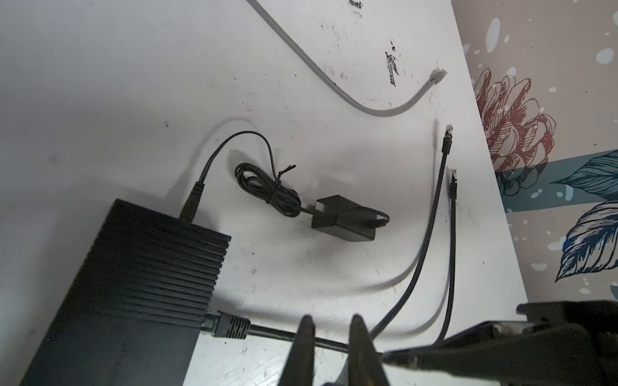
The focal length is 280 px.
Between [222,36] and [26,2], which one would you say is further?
[222,36]

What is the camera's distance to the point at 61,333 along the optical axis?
138 mm

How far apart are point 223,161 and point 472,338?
193 millimetres

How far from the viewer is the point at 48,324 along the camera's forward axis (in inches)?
6.14

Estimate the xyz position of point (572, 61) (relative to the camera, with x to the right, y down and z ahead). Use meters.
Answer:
(0.489, -0.229, 0.462)

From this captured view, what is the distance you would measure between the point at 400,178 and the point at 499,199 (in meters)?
0.322

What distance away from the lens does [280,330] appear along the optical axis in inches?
8.54

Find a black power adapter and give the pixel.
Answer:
(341, 223)

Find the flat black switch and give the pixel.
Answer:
[128, 291]

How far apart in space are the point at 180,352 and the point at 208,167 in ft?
0.351

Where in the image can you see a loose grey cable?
(279, 29)

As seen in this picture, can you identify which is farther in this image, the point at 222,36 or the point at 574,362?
the point at 222,36

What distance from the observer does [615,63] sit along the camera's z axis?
419mm

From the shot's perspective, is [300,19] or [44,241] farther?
[300,19]

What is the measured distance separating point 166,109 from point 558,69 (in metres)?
0.662

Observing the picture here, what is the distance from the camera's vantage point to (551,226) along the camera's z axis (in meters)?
0.536

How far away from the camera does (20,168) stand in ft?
0.510

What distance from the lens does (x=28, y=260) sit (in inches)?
6.06

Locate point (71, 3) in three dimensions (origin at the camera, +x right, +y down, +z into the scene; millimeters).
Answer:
(-147, -111, 175)

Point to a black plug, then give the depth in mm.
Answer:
(227,326), 186 mm

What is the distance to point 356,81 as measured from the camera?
325 millimetres
